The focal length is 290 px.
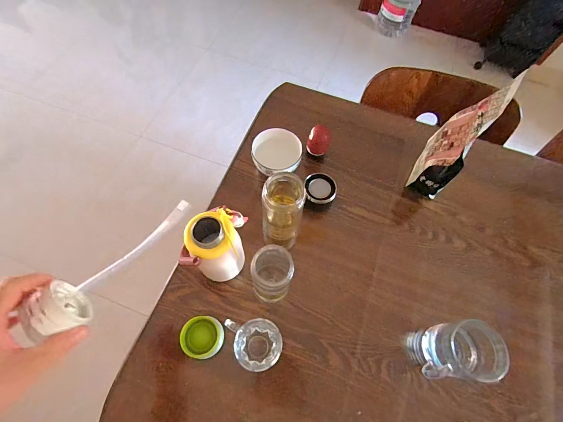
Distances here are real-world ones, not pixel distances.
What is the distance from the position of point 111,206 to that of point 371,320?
134.6 centimetres

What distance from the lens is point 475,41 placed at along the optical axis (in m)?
2.037

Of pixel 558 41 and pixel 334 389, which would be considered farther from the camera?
pixel 558 41

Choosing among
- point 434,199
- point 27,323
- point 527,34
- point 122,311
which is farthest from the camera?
point 527,34

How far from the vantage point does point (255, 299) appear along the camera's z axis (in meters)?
0.568

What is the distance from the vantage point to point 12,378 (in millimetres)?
251

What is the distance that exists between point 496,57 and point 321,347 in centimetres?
237.7

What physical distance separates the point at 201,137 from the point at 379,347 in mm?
1470

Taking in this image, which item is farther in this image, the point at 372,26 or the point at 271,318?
the point at 372,26

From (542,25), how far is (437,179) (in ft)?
6.326

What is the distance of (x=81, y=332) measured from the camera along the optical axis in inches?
12.03

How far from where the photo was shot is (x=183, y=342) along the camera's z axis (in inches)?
19.42

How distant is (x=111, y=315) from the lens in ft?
3.892

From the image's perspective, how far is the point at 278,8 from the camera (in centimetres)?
238.3

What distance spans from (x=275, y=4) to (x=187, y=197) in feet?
6.428

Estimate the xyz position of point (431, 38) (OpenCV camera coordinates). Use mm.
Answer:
(1094, -1263, 2112)

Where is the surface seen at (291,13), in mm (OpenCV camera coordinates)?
(79, -1607, 2345)

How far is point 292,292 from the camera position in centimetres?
57.2

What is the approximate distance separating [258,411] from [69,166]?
5.422ft

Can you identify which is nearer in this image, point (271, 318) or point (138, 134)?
point (271, 318)

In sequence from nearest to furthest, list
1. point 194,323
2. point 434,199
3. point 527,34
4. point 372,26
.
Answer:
point 194,323 < point 434,199 < point 527,34 < point 372,26

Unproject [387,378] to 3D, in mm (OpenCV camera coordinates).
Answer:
(192, 303, 525)

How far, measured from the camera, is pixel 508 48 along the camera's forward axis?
190.7cm
